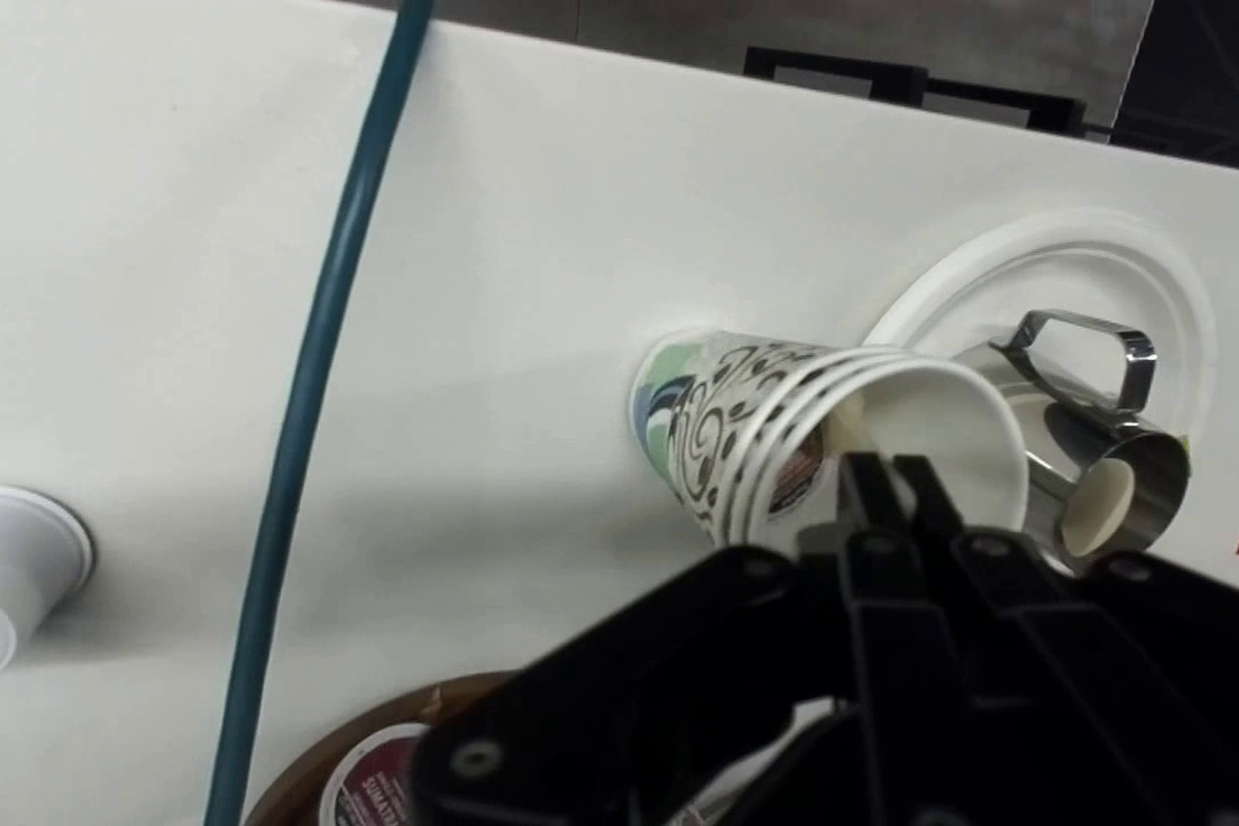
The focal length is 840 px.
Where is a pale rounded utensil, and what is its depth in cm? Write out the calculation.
Position in the image: (1099, 504)
Endpoints: (1066, 548), (1128, 464)
Size in the image = √((1128 − 1066)² + (548 − 464)²) = 104 px
True size ≈ 3.6 cm
Distance = focal length × true size / size in the image = 840 × 3.6 / 104 = 29.1 cm
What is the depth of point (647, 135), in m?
0.289
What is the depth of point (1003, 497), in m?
0.235
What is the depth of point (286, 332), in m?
0.272
